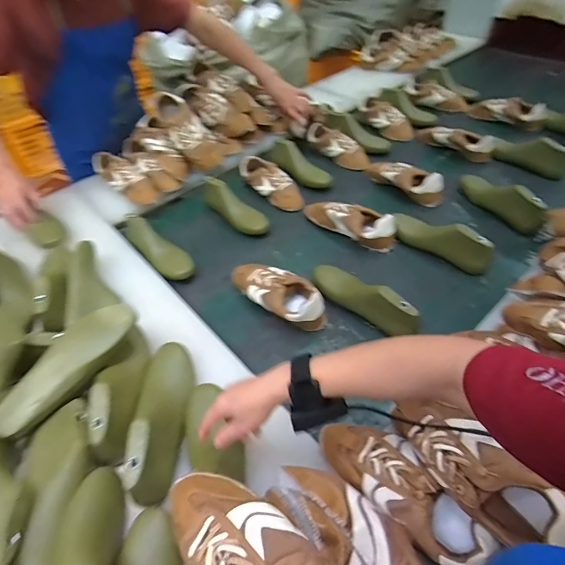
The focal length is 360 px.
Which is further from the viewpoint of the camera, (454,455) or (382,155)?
(382,155)

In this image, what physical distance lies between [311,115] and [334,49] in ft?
3.293

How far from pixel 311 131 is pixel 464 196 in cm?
54.5

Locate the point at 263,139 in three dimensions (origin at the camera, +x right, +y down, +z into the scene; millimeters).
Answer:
(-60, -456, 1162)

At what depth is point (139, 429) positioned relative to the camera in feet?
1.660

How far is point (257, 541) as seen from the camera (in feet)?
1.193

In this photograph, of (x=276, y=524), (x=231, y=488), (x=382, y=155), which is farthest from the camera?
(x=382, y=155)

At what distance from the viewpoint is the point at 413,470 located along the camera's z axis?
0.484 m

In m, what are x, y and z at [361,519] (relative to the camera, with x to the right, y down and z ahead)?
(0.095, 0.286, 0.439)

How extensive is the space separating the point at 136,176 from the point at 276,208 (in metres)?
0.400

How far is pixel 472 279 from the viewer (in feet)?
2.740

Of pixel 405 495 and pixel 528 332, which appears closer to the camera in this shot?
pixel 405 495

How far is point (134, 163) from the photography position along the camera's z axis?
106.6 centimetres

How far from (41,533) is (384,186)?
1.101m

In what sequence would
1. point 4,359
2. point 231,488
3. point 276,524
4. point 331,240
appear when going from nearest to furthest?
1. point 276,524
2. point 231,488
3. point 4,359
4. point 331,240

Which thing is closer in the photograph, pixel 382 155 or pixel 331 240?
pixel 331 240

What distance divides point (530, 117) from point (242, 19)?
1.176m

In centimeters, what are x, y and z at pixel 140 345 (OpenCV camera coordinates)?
(-26.1, 11.6, 66.7)

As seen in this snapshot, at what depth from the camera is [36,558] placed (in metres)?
0.436

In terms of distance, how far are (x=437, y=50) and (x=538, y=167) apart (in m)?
1.115

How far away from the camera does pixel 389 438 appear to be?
537 mm

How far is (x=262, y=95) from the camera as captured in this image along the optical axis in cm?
124.6

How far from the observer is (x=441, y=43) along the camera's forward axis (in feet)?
6.074
